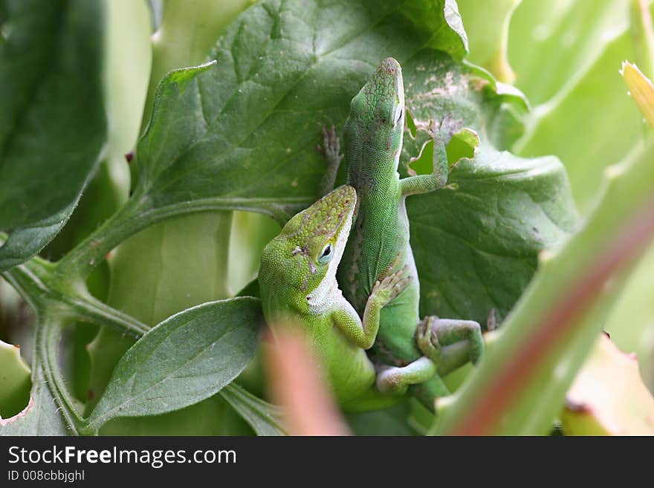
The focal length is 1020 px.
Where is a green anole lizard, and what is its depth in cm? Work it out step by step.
Location: (390, 239)
Edges: (378, 67), (429, 405)
Apparent size = sqrt((429 - 378)^2 + (405 - 67)^2) = 342 px
Real size ≈ 6.1 cm
Distance from the camera = focal length * real size / apparent size = 1020 * 6.1 / 342 = 18.2 cm
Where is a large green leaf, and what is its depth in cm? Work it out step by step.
Location: (476, 196)
Edges: (449, 58), (500, 319)
Apparent size = sqrt((500 - 449)^2 + (319 - 58)^2) = 266 px
Real size ≈ 4.5 cm
Distance from the camera = focal length * real size / apparent size = 1020 * 4.5 / 266 = 17.3 cm
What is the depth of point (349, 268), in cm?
18.8
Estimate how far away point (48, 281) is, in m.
0.162
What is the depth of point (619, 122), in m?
0.188
